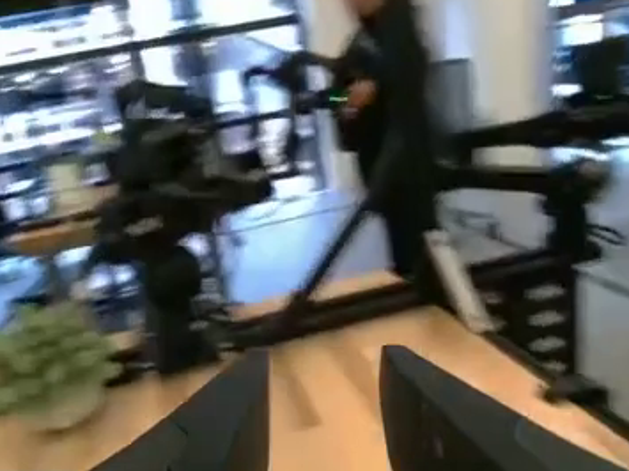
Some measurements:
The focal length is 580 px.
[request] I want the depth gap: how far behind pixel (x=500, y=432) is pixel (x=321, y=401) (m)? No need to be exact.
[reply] 0.6 metres.
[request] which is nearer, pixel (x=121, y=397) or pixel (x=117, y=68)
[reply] Pixel (x=121, y=397).
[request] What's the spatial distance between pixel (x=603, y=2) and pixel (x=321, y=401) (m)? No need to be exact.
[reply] 4.5 metres.
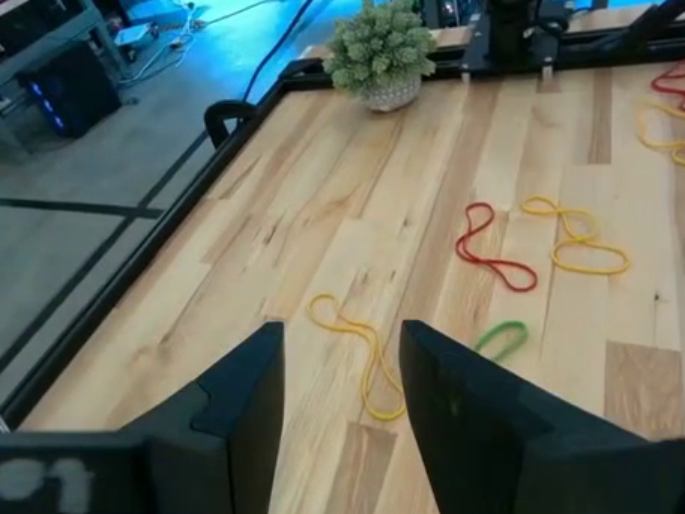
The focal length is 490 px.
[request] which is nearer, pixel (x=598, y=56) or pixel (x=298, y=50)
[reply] Pixel (x=598, y=56).
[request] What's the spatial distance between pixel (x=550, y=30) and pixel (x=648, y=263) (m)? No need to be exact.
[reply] 0.4 metres.
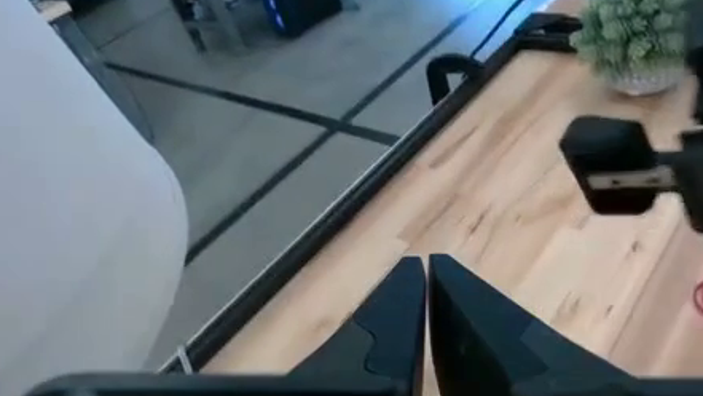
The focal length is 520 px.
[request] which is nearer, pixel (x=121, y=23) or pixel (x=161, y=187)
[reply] Pixel (x=161, y=187).
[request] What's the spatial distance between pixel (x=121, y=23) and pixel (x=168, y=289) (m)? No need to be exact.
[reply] 5.7 metres.
